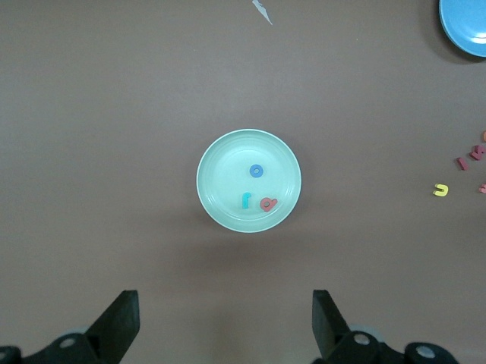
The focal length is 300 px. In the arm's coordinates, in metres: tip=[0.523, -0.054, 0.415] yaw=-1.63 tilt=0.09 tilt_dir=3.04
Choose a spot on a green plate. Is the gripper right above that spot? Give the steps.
Green plate: at (248, 181)
Spot straight below the gripper: (240, 178)
Offset right in the picture ≈ 0.014 m
Offset up in the picture ≈ -0.006 m
Picture right, in the arm's axes = (cos(yaw), sin(yaw)) = (cos(-1.63), sin(-1.63)) = (-0.059, -0.998)
Picture up, in the arm's axes = (-sin(yaw), cos(yaw)) = (0.998, -0.059)
Move = offset right · picture right + offset up · picture up = 0.014 · (-0.059, -0.998) + (-0.006) · (0.998, -0.059) = (-0.007, -0.014) m
Target = tip + move = (0.523, -0.054) + (-0.007, -0.014) = (0.516, -0.068) m
Length of the move = √((-0.007)² + (-0.014)²) = 0.016 m
Lined up (within 0.02 m)? 0.016 < 0.02, so yes
